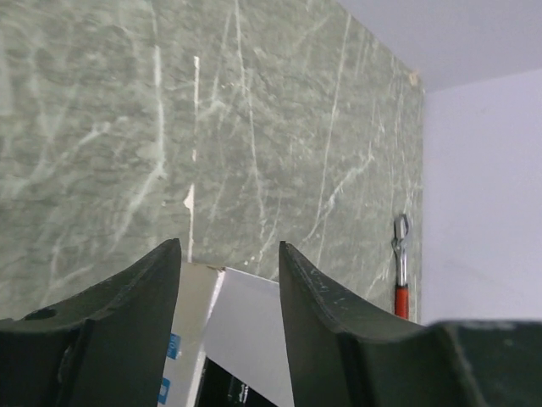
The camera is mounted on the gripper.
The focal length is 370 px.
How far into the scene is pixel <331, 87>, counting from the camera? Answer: 48.9 cm from the camera.
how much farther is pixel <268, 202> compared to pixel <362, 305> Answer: Around 29.7 cm, I think.
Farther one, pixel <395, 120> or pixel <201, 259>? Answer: Pixel <395, 120> is further away.
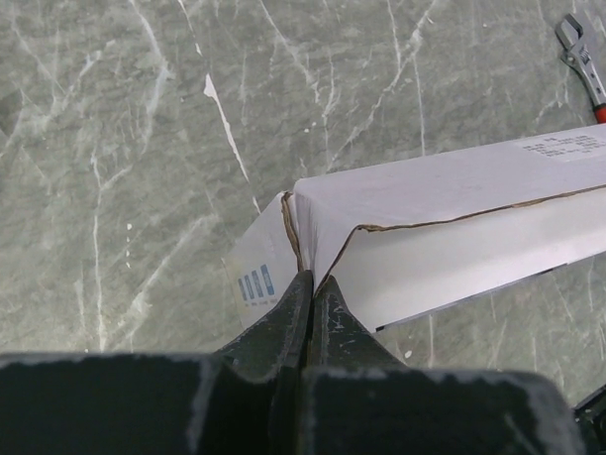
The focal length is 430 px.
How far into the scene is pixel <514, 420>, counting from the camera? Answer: 3.0 cm from the camera.
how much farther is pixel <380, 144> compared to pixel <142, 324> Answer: Around 8.7 cm, I think.
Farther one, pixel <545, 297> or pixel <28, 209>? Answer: Pixel <545, 297> is further away.
